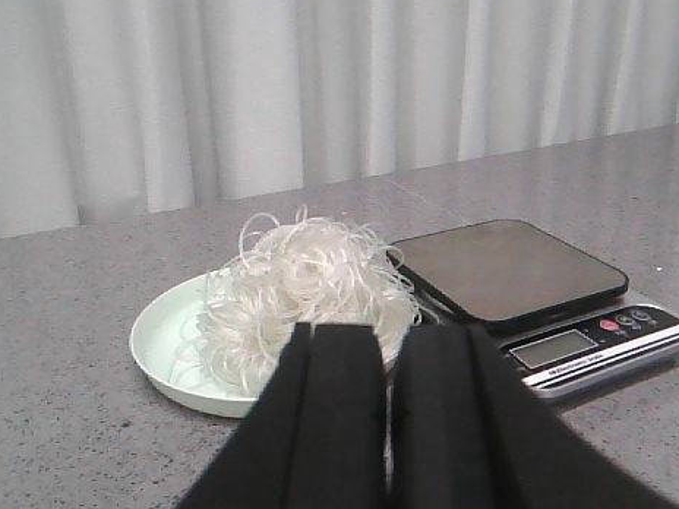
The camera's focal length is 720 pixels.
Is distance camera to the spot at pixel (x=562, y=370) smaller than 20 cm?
No.

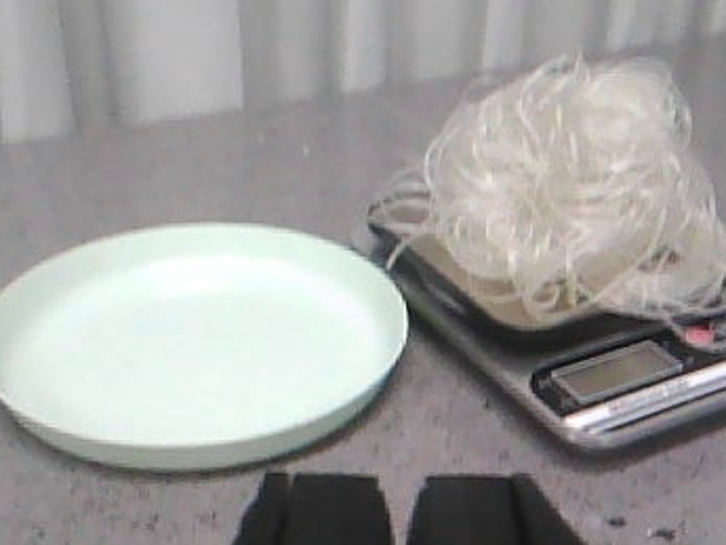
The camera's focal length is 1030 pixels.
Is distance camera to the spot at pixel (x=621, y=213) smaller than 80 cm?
Yes.

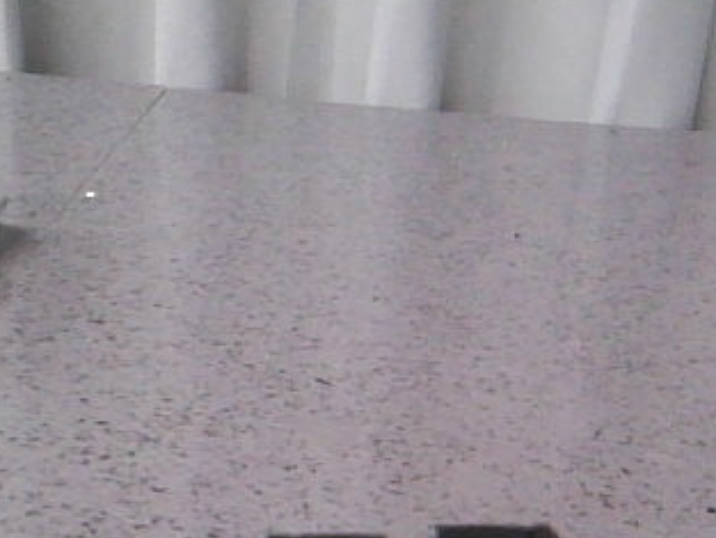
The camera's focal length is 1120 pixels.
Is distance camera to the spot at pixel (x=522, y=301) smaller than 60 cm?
Yes.

